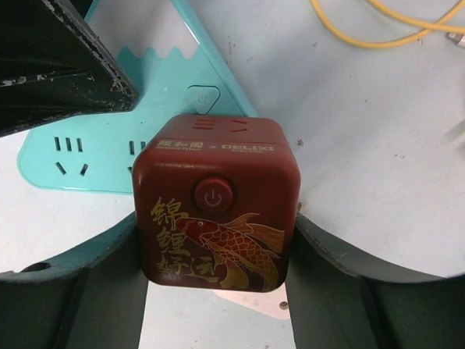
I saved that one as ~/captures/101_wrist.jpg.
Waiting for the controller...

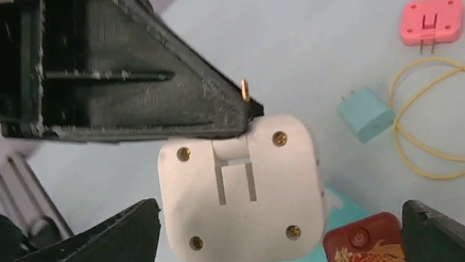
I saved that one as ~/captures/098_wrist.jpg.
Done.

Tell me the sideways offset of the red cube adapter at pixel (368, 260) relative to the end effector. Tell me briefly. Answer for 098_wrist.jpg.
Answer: Roughly 6.0 cm to the right for the red cube adapter at pixel (368, 260).
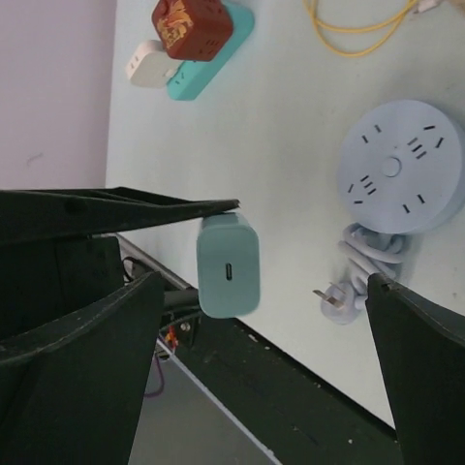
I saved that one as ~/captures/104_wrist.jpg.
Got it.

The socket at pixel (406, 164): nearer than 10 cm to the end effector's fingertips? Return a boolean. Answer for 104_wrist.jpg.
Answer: False
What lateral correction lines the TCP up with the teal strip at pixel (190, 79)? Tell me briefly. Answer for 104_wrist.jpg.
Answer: About 9.4 cm to the left.
